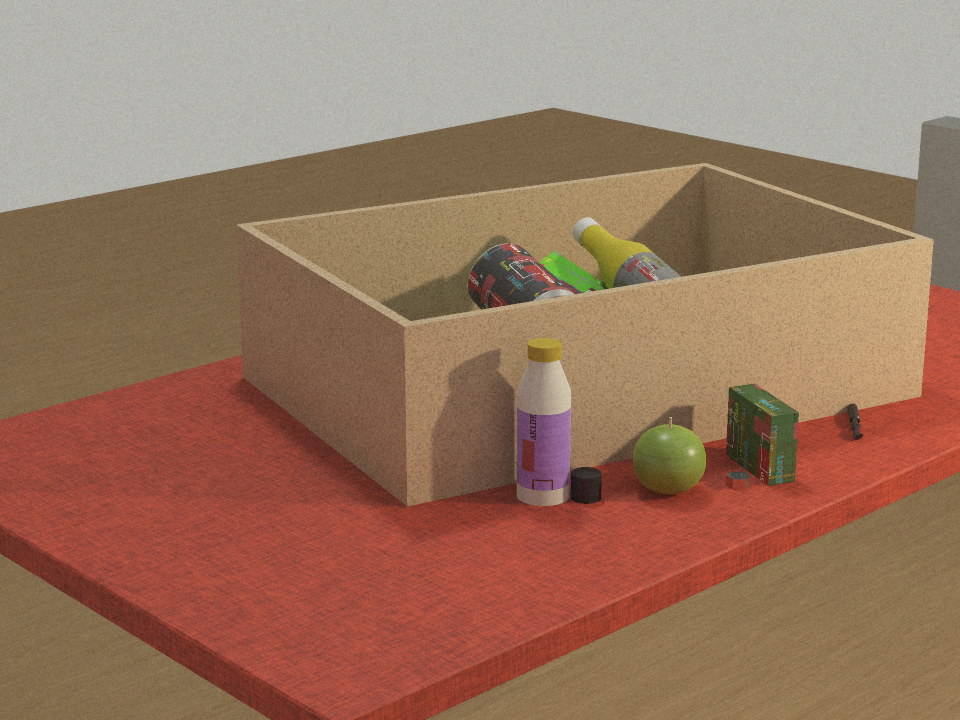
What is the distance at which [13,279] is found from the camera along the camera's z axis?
5699 mm

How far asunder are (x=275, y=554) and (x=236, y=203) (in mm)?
5143

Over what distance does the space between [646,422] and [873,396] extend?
280mm

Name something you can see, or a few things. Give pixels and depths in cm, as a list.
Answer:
- nut [738,480]: 169.3 cm
- cylinder [586,485]: 165.9 cm

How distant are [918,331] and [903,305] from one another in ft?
0.128

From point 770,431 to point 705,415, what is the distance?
4.78 inches

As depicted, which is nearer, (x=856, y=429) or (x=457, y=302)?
(x=856, y=429)

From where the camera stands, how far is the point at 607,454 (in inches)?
69.02

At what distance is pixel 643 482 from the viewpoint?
1674mm

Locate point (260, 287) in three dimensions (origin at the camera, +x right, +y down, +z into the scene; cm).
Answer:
(-22.7, -7.5, 190.3)

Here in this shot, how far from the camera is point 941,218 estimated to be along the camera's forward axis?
441.2 cm

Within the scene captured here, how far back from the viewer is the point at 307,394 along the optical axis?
183.4cm

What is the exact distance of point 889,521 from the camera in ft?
12.949

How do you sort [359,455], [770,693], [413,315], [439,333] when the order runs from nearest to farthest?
[439,333] → [359,455] → [413,315] → [770,693]

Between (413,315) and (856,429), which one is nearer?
(856,429)

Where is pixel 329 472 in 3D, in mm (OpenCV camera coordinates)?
(-142, 106, 1737)

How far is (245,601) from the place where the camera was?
1.480m

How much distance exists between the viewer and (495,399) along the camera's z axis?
167.3 centimetres
